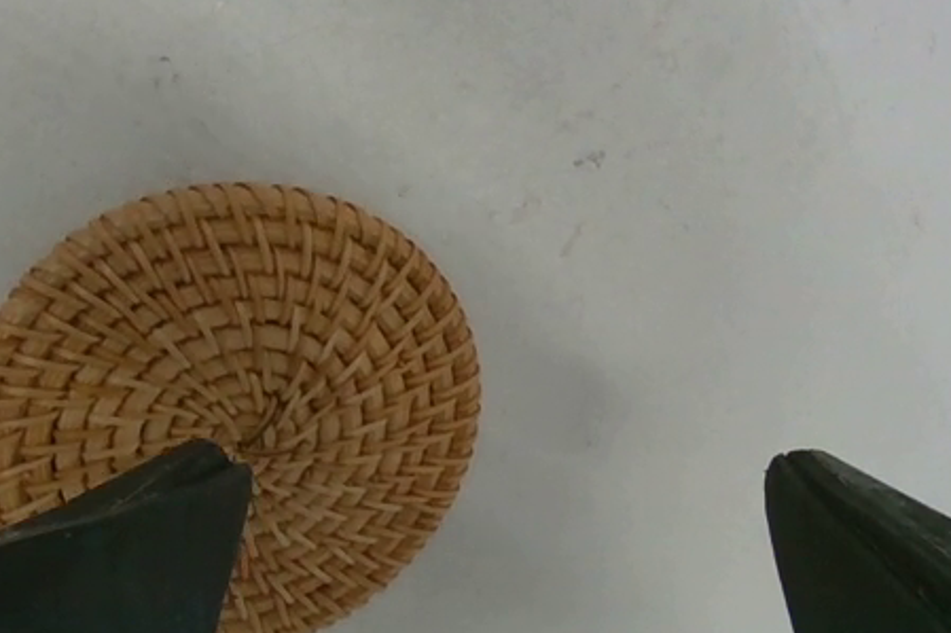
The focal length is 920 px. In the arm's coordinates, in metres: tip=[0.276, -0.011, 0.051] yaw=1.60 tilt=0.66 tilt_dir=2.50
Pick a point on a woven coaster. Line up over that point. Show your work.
Woven coaster: pixel (242, 320)
Going straight down, the gripper lands at: (407, 370)
Error right in the image: about -0.032 m
Error up in the image: about 0.016 m
Image right, in the arm's axes = (cos(yaw), sin(yaw)) = (cos(1.60), sin(1.60)) = (-0.029, 1.000)
Image up, in the arm's axes = (-sin(yaw), cos(yaw)) = (-1.000, -0.029)
Move = error right * image right + error up * image up = -0.032 * (-0.029, 1.000) + 0.016 * (-1.000, -0.029) = (-0.015, -0.032) m
Target = tip + move = (0.276, -0.011) + (-0.015, -0.032) = (0.261, -0.043) m
Length of the move = sqrt((-0.015)^2 + (-0.032)^2) = 0.035 m
Already lined up (within 0.02 m)? 0.035 >= 0.02, so no
